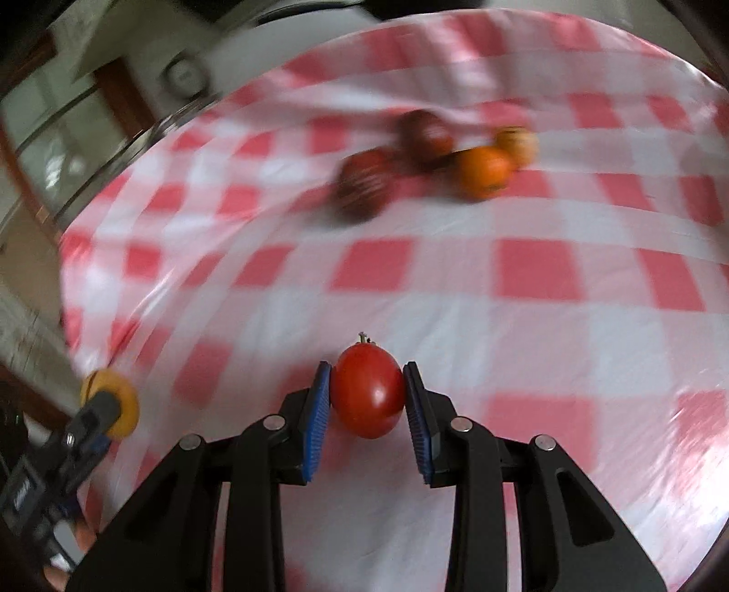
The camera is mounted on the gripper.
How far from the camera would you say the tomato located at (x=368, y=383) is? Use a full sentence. The tomato located at (x=368, y=383) has a depth from the camera of 10.5 cm.
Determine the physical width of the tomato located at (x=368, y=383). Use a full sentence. The real-world width of the tomato located at (x=368, y=383) is close to 3.5 cm.
